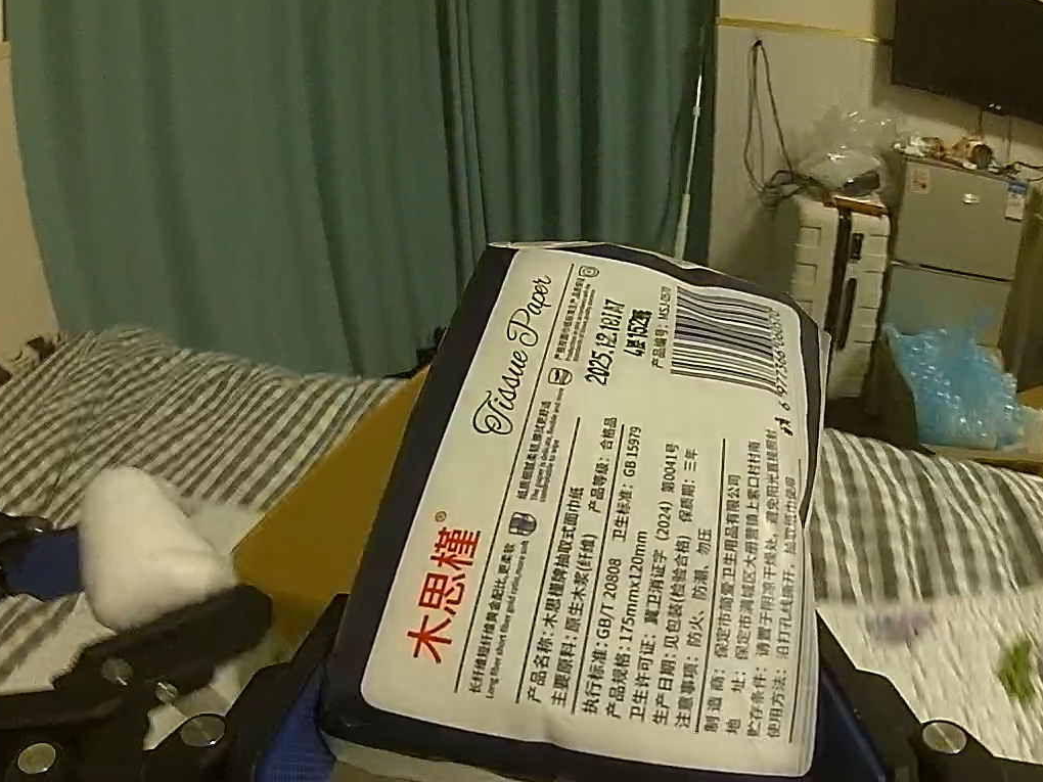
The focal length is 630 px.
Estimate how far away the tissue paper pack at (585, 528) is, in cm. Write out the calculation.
Actual size ≈ 6.7 cm
Endpoints: (385, 498), (807, 563)
Size in pixels = √((807 - 385)² + (563 - 498)²) = 427 px
Depth = focal length × actual size / size in pixels = 630 × 6.7 / 427 = 9.9 cm
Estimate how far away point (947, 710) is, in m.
0.274
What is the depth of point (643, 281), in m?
0.130
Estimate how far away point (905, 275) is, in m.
1.496
